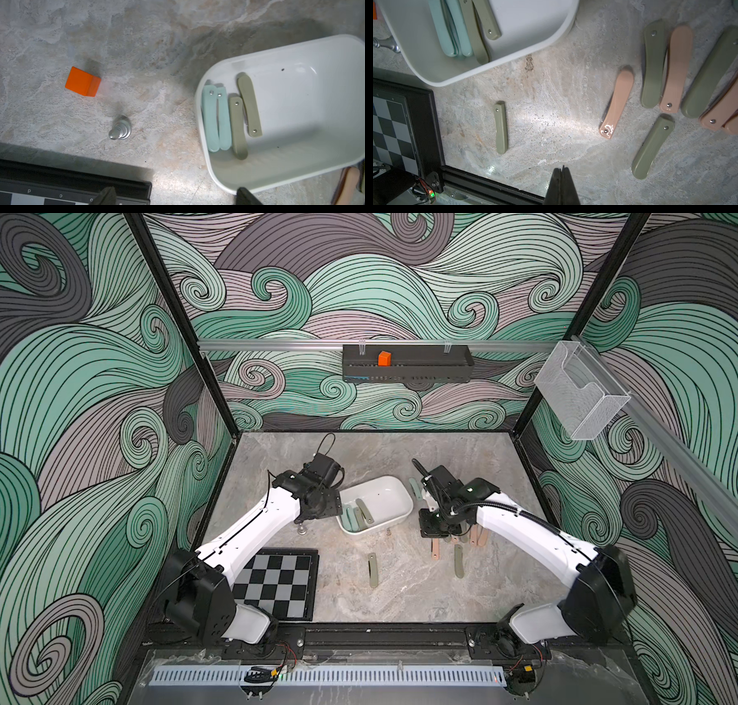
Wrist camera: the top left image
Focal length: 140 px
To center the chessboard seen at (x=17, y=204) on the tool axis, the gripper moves 202 mm to the left and 92 mm down.
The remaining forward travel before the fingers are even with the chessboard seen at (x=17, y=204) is 52 mm.
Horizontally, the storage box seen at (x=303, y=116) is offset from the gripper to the right.
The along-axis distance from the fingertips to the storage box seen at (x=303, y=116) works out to 159 mm.
